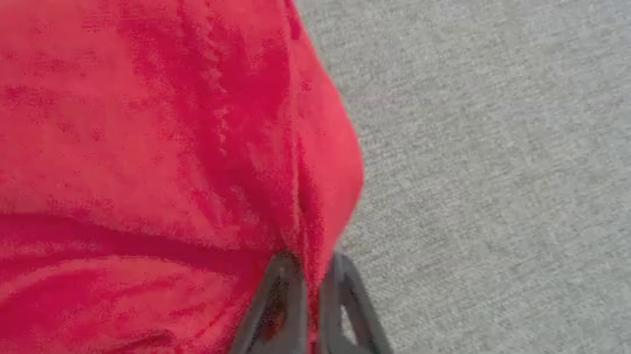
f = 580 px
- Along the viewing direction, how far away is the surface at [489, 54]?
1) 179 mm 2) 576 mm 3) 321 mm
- 1) 179 mm
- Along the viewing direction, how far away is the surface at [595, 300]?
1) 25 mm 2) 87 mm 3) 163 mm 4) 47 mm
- 3) 163 mm
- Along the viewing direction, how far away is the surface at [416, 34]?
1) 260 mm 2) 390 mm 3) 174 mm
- 3) 174 mm
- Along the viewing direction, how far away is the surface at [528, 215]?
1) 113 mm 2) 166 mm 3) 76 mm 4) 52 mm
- 2) 166 mm
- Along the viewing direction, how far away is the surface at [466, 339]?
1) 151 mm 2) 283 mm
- 1) 151 mm
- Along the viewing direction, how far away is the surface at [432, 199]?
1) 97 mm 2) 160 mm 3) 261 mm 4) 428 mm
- 2) 160 mm
